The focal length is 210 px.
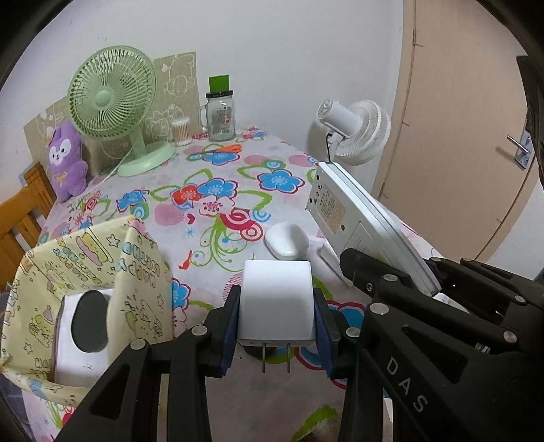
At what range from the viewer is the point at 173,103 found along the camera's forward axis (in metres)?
0.476

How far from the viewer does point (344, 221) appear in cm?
12.9

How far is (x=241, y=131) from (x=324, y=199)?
1.790 ft

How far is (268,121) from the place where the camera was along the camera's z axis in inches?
26.89

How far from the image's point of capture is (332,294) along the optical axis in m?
0.212

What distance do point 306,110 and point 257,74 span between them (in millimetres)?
262

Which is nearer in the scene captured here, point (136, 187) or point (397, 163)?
point (136, 187)

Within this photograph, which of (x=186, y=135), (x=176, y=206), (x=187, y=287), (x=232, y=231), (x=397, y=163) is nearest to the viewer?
(x=187, y=287)

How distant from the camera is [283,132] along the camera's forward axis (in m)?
0.747

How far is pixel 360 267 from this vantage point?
10.3cm

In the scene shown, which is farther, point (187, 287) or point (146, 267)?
point (187, 287)

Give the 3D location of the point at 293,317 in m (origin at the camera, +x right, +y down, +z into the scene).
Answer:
(0.010, 0.039, 0.098)

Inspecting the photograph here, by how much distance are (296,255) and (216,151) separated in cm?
36.4

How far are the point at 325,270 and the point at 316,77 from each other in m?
0.782

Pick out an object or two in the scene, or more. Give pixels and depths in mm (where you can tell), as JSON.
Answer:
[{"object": "glass jar", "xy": [221, 115]}, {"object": "yellow cartoon-print gift bag", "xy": [102, 272], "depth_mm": 167}, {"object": "white plug charger", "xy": [275, 302], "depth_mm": 101}, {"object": "dark oval window", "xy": [85, 326]}, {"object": "white oval case", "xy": [287, 238], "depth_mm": 244}, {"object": "green desk fan", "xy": [115, 105]}]

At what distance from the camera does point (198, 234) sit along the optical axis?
0.884 feet

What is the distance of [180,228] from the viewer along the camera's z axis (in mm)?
278

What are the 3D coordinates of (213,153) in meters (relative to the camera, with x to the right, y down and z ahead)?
(-0.145, -0.201, 0.457)
